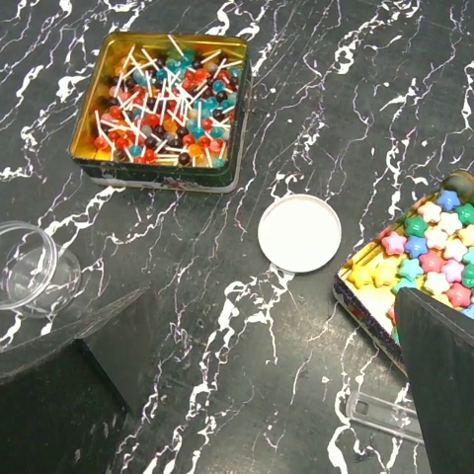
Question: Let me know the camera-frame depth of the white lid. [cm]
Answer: 45.1 cm

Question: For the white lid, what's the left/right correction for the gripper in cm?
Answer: 2.4 cm to the right

